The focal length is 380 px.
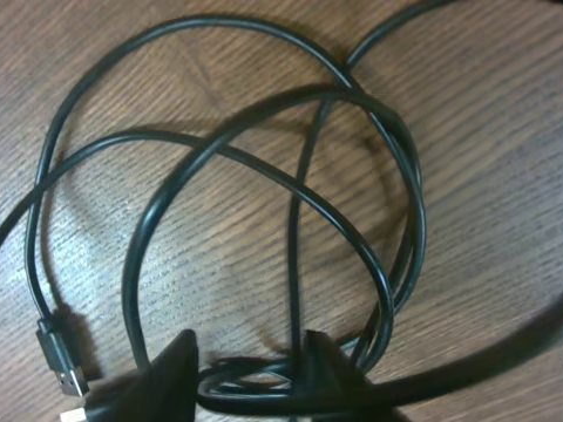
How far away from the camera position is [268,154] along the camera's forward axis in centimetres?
12.3

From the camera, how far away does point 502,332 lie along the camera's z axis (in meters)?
0.129

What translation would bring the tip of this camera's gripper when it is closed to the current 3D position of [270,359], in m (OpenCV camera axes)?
(0.003, 0.020, 0.045)

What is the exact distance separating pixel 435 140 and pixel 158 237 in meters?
0.097

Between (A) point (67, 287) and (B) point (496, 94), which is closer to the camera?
(B) point (496, 94)

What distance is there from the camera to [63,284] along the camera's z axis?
5.58 inches

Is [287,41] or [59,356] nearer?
[287,41]

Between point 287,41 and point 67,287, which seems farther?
point 67,287

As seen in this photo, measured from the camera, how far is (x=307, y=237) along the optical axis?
128 millimetres

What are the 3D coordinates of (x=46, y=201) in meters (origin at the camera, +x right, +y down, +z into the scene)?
(-0.087, -0.004, 0.135)

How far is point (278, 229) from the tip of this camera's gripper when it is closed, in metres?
0.045

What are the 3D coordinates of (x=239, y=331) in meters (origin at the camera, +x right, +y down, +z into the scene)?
(-0.015, 0.044, 0.139)

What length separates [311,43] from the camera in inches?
4.42

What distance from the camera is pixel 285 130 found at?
0.121 m

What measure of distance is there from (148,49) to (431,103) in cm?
9.0

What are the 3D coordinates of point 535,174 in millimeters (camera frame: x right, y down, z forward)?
(75, -11, 118)

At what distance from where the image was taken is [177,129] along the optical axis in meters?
0.124

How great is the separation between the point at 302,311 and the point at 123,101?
0.310 ft

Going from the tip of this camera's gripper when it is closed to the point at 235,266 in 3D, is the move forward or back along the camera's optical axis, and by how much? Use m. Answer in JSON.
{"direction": "forward", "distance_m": 0.039}

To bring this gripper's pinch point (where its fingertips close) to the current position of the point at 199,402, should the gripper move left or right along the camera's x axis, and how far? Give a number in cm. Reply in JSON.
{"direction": "left", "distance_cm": 2.4}

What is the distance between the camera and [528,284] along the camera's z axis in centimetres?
12.5

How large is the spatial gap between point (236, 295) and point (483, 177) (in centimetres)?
8.9

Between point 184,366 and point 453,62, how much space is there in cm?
10.8

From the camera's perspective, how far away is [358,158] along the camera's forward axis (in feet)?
0.398

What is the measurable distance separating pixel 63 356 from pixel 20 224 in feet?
0.177
